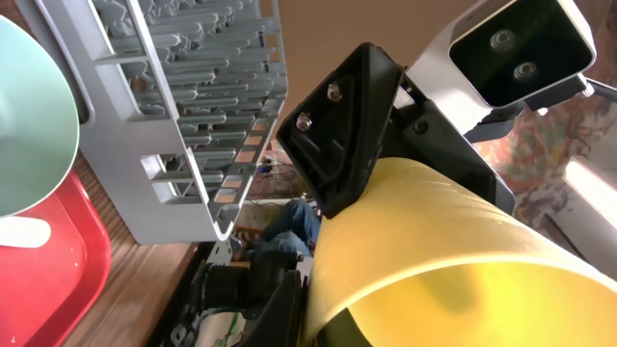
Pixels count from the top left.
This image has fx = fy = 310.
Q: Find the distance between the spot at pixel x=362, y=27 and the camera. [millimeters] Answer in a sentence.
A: From the viewpoint of this photo, the spot at pixel x=362, y=27 is 704 millimeters away.
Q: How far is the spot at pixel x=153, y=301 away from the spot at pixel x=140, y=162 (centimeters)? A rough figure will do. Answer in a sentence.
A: A string stretched from the spot at pixel x=153, y=301 to the spot at pixel x=140, y=162 would measure 20 centimeters.
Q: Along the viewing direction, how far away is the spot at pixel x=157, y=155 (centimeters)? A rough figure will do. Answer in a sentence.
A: The spot at pixel x=157, y=155 lies at roughly 30 centimeters from the camera.
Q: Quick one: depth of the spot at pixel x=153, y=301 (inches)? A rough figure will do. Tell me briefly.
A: The depth of the spot at pixel x=153, y=301 is 15 inches.
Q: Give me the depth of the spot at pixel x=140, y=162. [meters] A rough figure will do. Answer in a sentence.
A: Measured from the camera, the spot at pixel x=140, y=162 is 0.29 meters away.
